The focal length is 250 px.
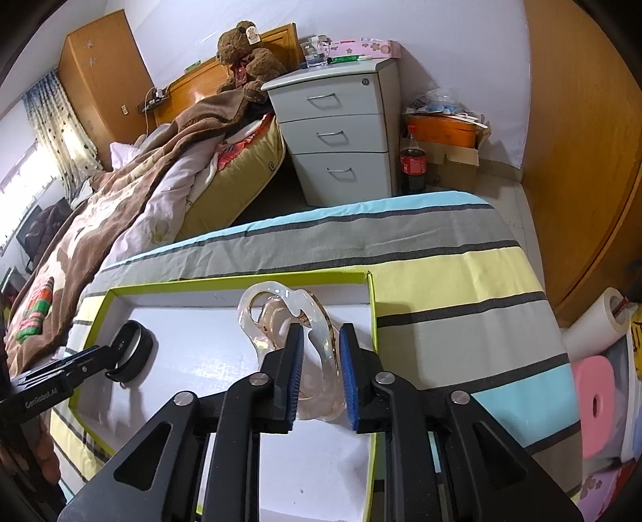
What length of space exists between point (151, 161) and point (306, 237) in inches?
39.84

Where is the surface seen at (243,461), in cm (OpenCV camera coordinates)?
(-1.7, 4.3, 4.0)

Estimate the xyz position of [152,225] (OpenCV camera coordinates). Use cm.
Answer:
(-40.6, -10.7, 49.4)

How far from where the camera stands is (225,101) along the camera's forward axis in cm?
79.6

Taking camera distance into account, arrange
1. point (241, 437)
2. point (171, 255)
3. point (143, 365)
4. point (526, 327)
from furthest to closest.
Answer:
point (171, 255), point (143, 365), point (526, 327), point (241, 437)

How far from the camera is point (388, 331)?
148 millimetres

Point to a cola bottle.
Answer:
[413, 164]

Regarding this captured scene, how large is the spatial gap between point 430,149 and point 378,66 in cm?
40.4

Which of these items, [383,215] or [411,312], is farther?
[383,215]

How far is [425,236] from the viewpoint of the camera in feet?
0.61

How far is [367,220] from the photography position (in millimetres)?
214

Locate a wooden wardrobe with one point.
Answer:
(581,140)

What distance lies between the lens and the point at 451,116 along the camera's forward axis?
2.454ft

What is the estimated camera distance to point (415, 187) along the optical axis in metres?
0.88

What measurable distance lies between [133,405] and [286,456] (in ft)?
0.48

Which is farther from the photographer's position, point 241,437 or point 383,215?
point 383,215

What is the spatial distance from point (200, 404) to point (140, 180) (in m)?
1.09

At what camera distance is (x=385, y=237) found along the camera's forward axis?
7.75 inches

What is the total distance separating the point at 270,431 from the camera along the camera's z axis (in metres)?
0.06
